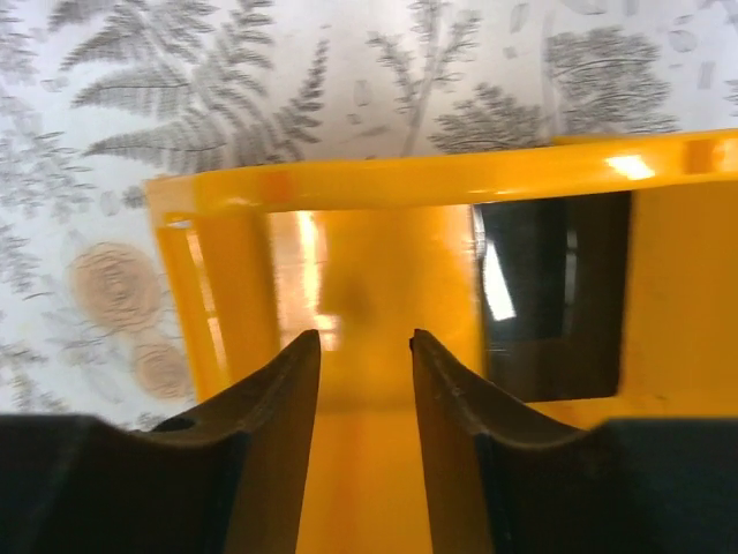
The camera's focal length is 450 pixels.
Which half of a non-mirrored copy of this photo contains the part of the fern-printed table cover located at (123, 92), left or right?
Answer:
Left.
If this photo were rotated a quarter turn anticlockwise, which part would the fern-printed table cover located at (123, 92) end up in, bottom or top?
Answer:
Bottom.
